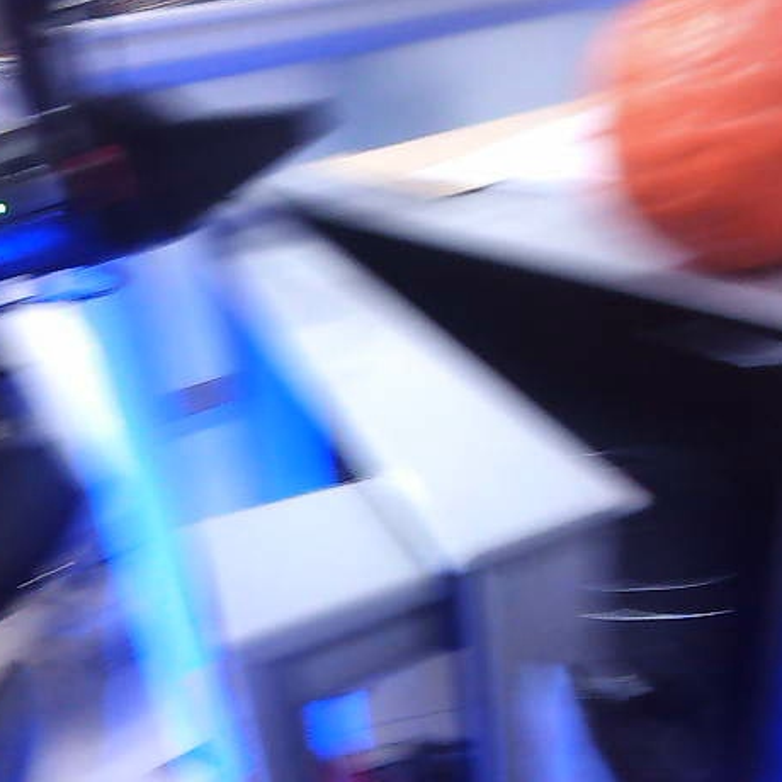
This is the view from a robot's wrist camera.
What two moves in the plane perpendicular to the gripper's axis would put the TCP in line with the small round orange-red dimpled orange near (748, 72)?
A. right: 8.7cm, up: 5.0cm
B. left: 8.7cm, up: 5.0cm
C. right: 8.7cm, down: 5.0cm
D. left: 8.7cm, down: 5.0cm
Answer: A
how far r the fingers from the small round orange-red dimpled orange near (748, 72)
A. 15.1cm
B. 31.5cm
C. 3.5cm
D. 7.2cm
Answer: A
